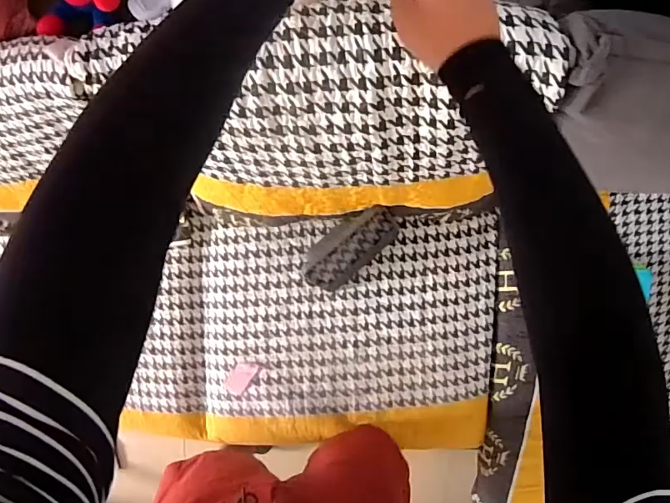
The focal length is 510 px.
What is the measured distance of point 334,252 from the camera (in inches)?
39.48

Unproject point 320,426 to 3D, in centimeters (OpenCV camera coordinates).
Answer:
(-2.4, 35.1, 98.6)

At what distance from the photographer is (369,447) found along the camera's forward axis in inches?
34.67

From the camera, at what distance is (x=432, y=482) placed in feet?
4.608

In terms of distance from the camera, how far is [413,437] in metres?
1.021

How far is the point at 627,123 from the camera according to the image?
558 mm

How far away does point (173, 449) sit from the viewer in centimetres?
141.8

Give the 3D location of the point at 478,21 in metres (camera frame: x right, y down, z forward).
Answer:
(0.113, -0.173, 0.354)

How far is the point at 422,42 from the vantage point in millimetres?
372

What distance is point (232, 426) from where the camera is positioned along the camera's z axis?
1.021 m

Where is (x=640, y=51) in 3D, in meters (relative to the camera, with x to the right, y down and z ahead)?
(0.359, -0.215, 0.482)

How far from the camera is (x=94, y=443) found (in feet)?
0.692
